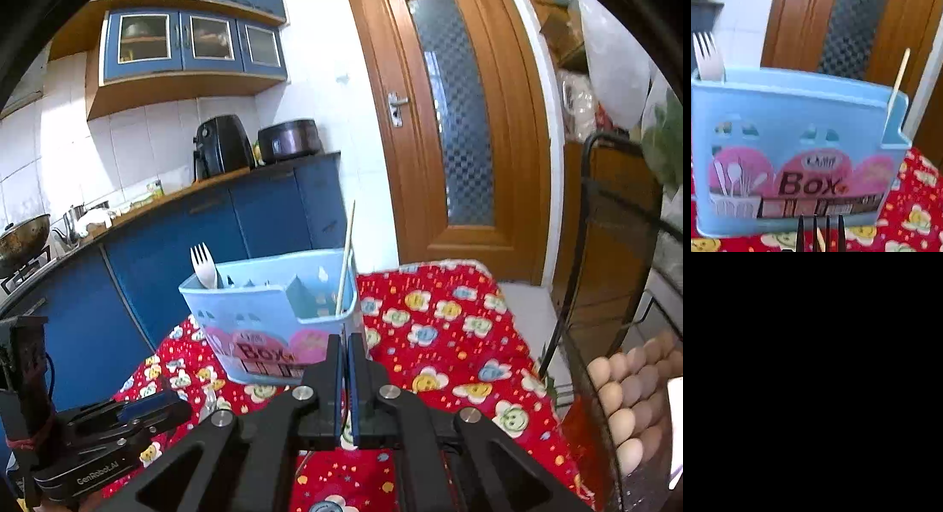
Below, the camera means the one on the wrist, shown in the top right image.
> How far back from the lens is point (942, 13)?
127.8 centimeters
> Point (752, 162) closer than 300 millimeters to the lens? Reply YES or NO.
YES
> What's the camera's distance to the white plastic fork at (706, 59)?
19.9 centimeters
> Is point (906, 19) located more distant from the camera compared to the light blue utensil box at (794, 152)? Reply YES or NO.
YES
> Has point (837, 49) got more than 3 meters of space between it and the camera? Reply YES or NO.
NO
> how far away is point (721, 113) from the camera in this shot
17.3 centimeters
